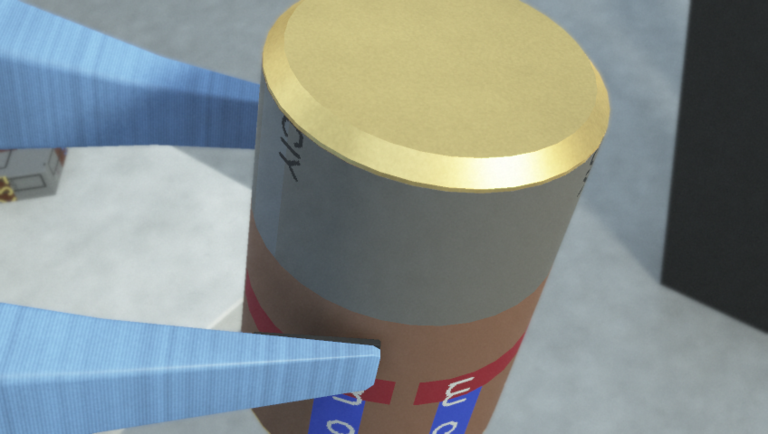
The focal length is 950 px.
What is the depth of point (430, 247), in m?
0.184
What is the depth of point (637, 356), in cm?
166.2
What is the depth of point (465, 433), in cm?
24.3
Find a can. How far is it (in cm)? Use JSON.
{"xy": [414, 197], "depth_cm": 17.6}
